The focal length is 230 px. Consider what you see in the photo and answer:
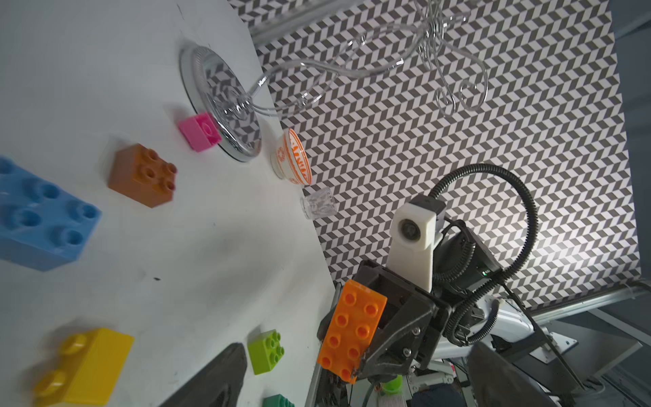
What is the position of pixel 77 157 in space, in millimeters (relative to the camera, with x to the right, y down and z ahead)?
(-175, -37, 148)

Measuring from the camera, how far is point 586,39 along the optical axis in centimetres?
60.3

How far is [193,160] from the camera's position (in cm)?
25.5

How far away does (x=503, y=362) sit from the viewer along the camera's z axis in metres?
0.077

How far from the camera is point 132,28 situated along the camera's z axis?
223 mm

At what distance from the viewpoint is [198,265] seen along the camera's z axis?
220 mm

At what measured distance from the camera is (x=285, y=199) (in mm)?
521

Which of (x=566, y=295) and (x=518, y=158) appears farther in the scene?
(x=566, y=295)

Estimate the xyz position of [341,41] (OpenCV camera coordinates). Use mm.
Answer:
(-10, -482, 658)

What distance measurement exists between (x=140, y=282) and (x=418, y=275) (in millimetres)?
226

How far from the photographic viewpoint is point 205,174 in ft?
0.884

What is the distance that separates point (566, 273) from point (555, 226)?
0.146 metres

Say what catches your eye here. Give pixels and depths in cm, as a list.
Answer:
- held brick (351, 335): 15.4 cm

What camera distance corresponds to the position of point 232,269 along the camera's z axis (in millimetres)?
268

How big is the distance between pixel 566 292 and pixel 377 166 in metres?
0.686

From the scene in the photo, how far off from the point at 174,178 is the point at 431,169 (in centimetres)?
64.6

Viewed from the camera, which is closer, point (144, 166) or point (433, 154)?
point (144, 166)

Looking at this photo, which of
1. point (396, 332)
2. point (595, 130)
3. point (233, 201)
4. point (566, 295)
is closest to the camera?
point (396, 332)
